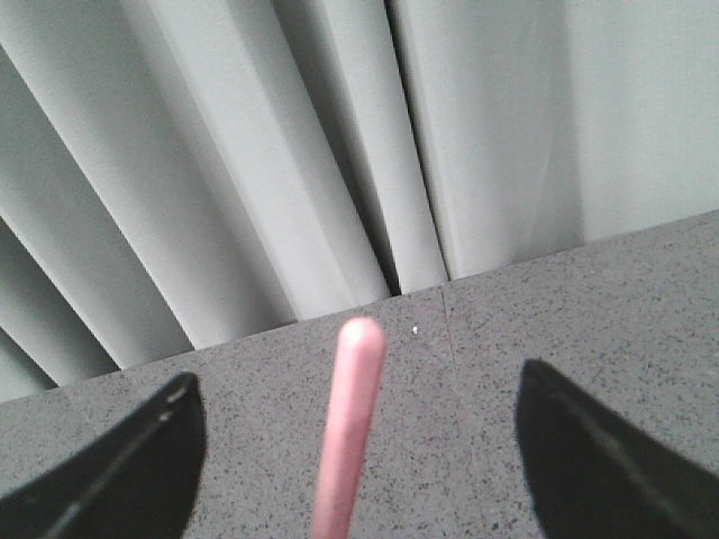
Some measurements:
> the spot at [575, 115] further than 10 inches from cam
Yes.
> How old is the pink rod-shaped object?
Can't tell its age from the photo.
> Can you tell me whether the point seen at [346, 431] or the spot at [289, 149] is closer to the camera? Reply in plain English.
In the depth comparison of the point seen at [346, 431] and the spot at [289, 149], the closer one is the point seen at [346, 431].
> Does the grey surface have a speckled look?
Yes, the grey surface is covered in small speckles.
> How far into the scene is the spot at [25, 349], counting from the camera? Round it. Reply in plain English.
The distance between the camera and the spot at [25, 349] comes out to 20 inches.
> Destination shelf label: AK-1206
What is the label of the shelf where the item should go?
The shelf label is AK-1206.
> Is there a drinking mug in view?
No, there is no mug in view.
